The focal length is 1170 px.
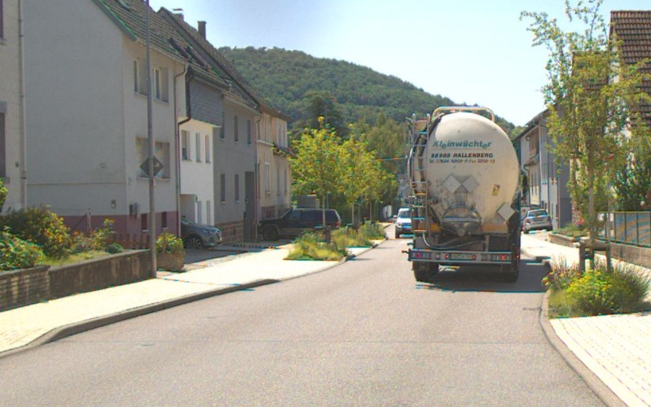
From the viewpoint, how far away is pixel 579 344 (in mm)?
14120

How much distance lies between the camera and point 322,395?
415 inches

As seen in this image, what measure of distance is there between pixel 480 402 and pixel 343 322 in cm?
814

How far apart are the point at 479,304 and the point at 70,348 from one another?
8.60 meters

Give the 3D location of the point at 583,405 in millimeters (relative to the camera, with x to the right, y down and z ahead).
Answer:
(2167, 1624, 9661)

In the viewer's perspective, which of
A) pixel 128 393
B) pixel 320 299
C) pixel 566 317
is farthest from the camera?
pixel 320 299

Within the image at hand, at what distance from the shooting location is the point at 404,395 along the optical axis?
1041 centimetres

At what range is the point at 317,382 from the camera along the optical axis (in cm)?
1140

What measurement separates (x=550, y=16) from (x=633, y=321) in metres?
6.04

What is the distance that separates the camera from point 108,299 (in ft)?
71.3

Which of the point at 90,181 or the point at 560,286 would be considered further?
the point at 90,181

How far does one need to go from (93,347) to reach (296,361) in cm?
336

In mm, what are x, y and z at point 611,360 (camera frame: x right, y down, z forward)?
(3077, 1620, 12388)

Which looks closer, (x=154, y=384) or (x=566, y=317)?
(x=154, y=384)

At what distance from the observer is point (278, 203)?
75723mm

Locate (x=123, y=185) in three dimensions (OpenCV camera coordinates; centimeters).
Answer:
(-652, -57, 3942)

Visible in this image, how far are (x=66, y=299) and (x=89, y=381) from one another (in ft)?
33.6

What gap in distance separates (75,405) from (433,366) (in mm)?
4042

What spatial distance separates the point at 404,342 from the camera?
599 inches

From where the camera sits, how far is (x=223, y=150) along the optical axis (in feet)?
184

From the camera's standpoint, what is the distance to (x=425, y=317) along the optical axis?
18.8m

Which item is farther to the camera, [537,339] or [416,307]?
[416,307]

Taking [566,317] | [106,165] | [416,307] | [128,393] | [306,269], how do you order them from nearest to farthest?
1. [128,393]
2. [566,317]
3. [416,307]
4. [306,269]
5. [106,165]
